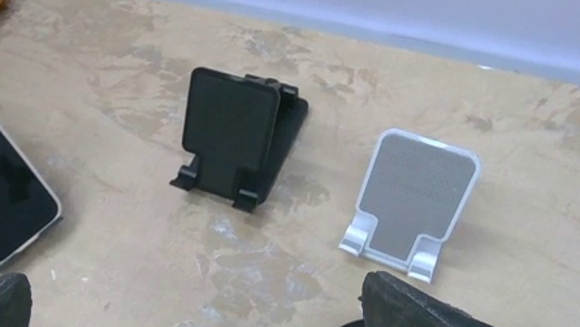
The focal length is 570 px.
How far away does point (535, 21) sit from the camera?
553 millimetres

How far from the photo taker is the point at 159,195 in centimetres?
46.0

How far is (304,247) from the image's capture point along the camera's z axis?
436 millimetres

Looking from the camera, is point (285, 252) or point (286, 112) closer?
point (285, 252)

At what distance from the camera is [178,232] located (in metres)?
0.439

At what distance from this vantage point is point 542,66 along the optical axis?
0.570 meters

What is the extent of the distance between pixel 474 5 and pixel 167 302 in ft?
1.260

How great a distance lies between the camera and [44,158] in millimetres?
478

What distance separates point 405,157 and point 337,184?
97mm

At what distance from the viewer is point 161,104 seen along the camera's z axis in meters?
0.519

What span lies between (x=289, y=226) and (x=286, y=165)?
0.059 m

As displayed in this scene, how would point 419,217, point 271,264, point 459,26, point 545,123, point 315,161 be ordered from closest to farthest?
1. point 419,217
2. point 271,264
3. point 315,161
4. point 545,123
5. point 459,26

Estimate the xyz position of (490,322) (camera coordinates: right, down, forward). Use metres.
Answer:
(0.138, 0.112, 0.408)

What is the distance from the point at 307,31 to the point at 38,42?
0.274 meters

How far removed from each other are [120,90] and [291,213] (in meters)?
0.209

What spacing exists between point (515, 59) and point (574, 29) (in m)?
0.050

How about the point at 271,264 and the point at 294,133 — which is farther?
the point at 294,133

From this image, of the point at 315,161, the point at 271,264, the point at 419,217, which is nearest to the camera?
the point at 419,217

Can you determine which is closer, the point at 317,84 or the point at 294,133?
the point at 294,133

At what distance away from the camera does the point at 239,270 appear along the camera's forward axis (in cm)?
42.2

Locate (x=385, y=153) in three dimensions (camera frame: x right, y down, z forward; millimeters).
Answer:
(61, -5, 389)

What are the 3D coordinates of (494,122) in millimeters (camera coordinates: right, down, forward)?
(171, -33, 517)

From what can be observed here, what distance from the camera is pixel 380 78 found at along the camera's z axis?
0.544 meters
